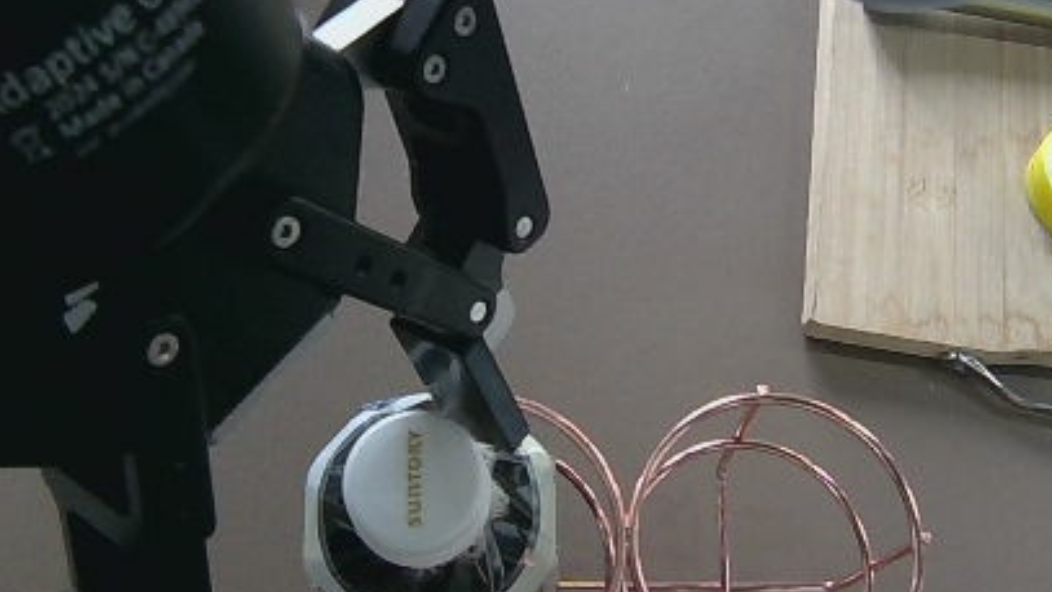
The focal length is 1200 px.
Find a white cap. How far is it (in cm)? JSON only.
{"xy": [417, 474], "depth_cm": 30.5}
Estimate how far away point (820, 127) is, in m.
0.550
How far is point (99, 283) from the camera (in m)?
0.165
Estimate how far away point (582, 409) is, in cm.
48.9
